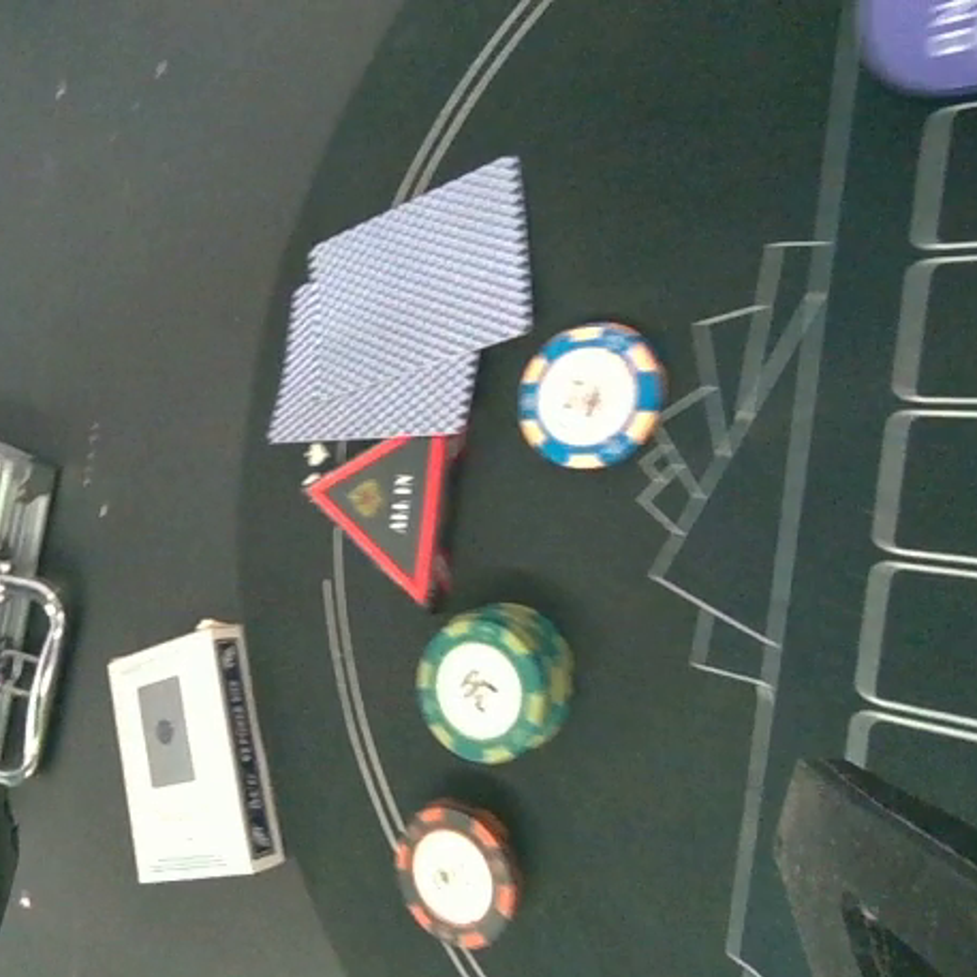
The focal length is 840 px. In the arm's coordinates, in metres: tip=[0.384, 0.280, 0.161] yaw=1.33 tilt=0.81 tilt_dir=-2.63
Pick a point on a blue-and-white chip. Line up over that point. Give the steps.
Blue-and-white chip: at (591, 394)
Where the gripper would land: (733, 694)
Gap right in the picture ≈ -0.032 m
Gap up in the picture ≈ 0.082 m
Picture right, in the arm's axes = (cos(yaw), sin(yaw)) = (cos(1.33), sin(1.33)) = (0.238, 0.971)
Picture up, in the arm's axes = (-sin(yaw), cos(yaw)) = (-0.971, 0.238)
Move = gap right × picture right + gap up × picture up = -0.032 × (0.238, 0.971) + 0.082 × (-0.971, 0.238) = (-0.087, -0.012) m
Target = tip + move = (0.384, 0.280) + (-0.087, -0.012) = (0.297, 0.268) m
Distance to move = √((-0.087)² + (-0.012)²) = 0.088 m
Lined up already (within 0.02 m)? 0.088 ≥ 0.02, so no
